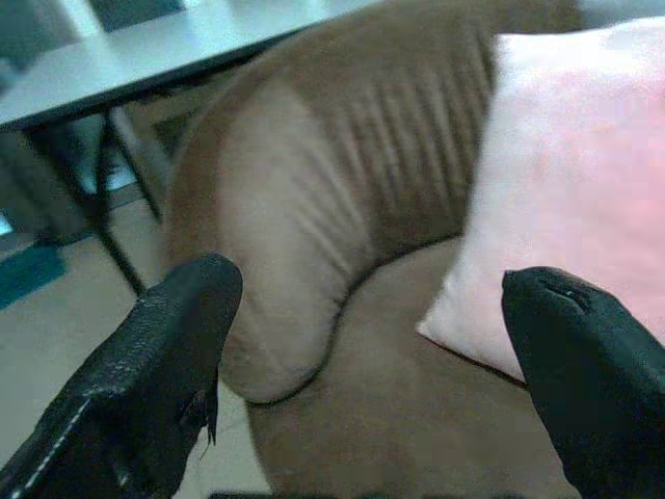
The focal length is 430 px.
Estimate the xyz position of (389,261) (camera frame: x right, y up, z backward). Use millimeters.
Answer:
(87, -23, -727)

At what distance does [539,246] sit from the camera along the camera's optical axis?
427 mm

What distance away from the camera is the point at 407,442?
480mm

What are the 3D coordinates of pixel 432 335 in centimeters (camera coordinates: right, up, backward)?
(12.3, -11.3, -55.4)

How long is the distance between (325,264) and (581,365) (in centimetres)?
53.8

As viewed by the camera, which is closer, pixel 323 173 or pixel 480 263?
pixel 480 263

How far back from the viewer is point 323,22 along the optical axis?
67.3 cm

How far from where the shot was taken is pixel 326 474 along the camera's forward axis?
488mm

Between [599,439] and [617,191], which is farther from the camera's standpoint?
[617,191]

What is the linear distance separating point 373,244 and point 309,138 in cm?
20.1

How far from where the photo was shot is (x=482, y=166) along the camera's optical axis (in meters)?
0.500

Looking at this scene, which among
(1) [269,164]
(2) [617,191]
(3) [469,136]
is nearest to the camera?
(2) [617,191]

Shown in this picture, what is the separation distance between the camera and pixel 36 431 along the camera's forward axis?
0.190 feet

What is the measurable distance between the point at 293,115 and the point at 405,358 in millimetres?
364

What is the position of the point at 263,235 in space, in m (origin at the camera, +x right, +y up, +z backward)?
(-0.090, 0.015, -0.513)

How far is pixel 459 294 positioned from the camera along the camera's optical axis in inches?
19.63

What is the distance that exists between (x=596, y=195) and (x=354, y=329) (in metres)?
0.362

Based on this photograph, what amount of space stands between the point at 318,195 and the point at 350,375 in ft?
0.819

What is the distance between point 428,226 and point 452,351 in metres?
0.234

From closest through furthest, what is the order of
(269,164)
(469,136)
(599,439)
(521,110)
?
1. (599,439)
2. (521,110)
3. (269,164)
4. (469,136)

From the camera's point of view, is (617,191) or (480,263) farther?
(480,263)

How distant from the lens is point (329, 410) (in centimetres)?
53.7

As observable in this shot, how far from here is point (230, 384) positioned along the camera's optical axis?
20.27 inches
